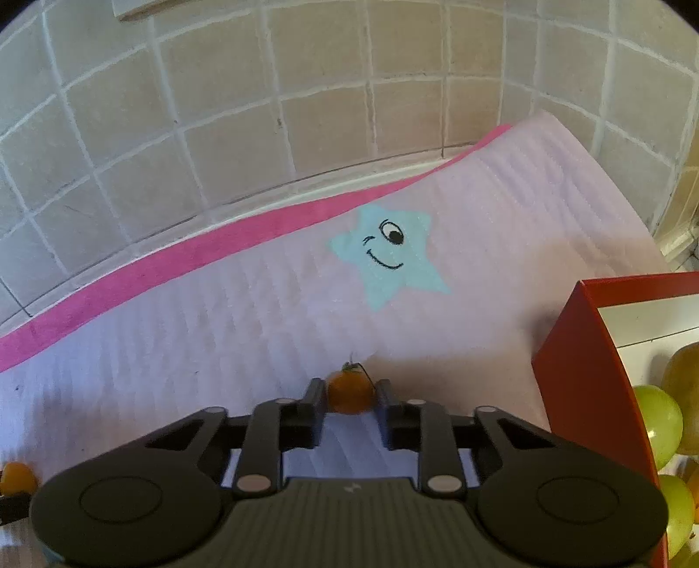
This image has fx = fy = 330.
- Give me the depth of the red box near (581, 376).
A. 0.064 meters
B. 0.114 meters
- B. 0.114 meters
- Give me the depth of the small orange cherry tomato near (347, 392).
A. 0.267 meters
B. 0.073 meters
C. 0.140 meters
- C. 0.140 meters
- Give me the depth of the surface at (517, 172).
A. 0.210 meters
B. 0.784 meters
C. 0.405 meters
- A. 0.210 meters
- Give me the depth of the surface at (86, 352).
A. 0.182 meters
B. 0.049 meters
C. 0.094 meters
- A. 0.182 meters
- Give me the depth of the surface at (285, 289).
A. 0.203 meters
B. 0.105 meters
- A. 0.203 meters
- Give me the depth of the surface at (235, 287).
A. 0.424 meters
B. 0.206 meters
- B. 0.206 meters
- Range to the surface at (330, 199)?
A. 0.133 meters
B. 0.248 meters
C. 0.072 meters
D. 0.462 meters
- B. 0.248 meters
